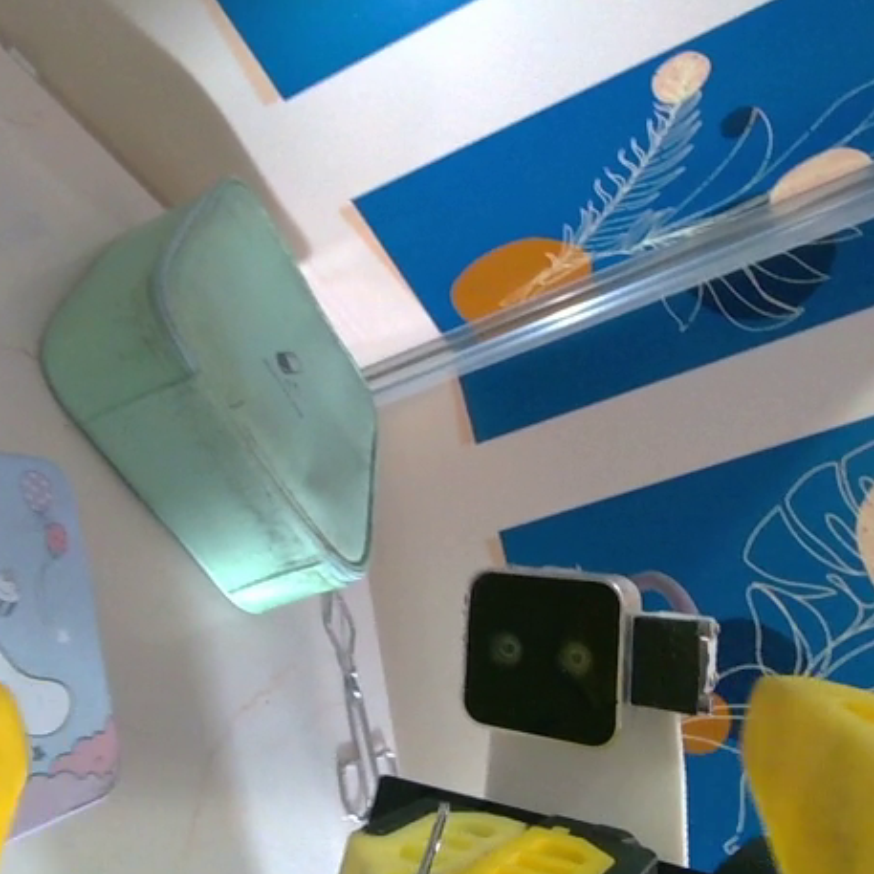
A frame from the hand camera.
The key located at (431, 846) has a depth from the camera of 5.5 inches.
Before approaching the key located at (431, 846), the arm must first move 0.4 inches right and 2.3 inches down.
